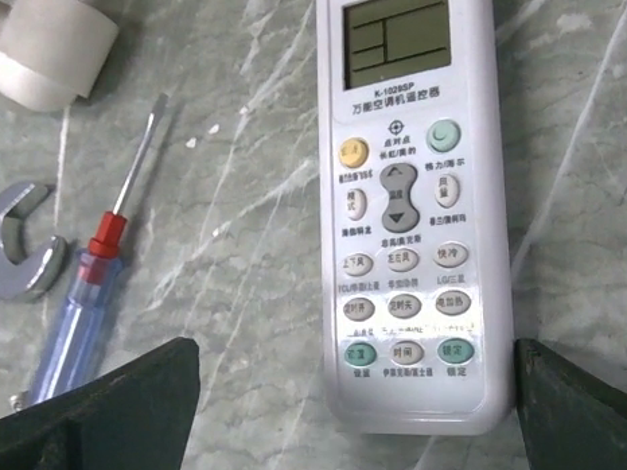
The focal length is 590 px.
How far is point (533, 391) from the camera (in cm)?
12.8
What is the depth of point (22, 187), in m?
0.236
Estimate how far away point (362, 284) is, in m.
0.152
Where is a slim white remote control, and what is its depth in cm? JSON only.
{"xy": [413, 213], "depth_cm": 14.6}
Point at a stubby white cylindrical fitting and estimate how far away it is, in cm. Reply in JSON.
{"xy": [57, 34], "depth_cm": 20.5}
